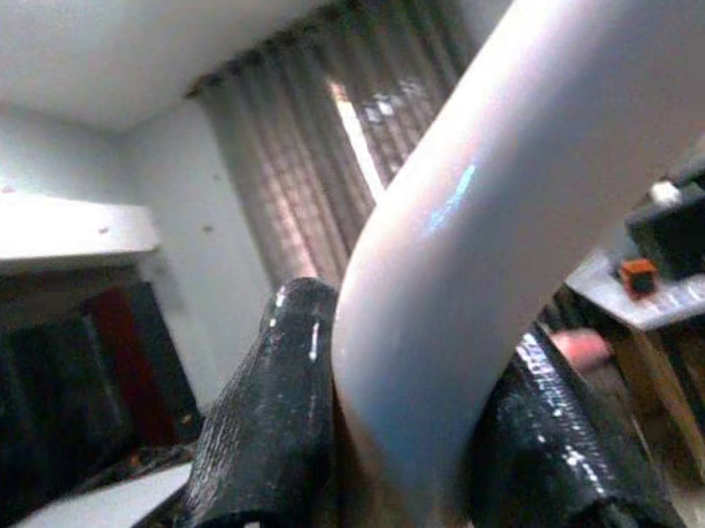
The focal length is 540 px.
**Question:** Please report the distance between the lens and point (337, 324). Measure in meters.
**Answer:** 0.068m from the camera.

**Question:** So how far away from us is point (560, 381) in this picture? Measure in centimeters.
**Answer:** It's about 6.1cm away.

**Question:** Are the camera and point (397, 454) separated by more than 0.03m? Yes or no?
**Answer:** Yes

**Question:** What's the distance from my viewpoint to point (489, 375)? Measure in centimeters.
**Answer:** Looks like 6.2cm.

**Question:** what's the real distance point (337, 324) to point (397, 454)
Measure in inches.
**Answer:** Close to 0.7in.

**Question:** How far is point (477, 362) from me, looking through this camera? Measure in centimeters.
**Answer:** Estimated at 6.1cm.

